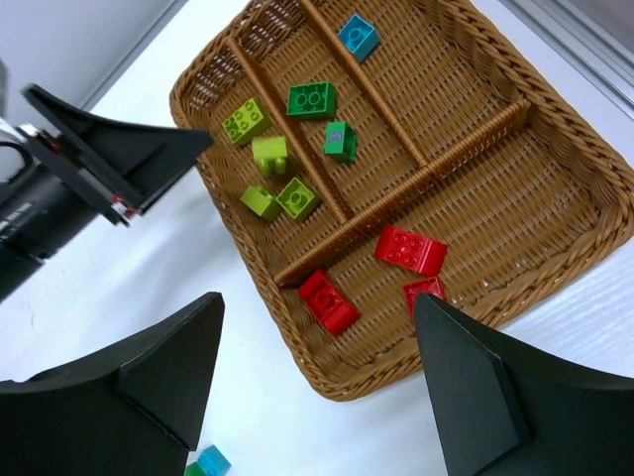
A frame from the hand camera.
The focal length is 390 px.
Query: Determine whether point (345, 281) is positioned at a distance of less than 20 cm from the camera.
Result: no
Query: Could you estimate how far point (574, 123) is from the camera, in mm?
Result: That's 280 mm.
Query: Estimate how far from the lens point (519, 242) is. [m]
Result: Looks like 0.333 m.
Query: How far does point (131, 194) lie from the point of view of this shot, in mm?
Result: The depth is 274 mm.
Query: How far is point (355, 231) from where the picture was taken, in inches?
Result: 13.9 in.
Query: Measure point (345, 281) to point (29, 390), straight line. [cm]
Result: Around 34.0 cm, point to point.
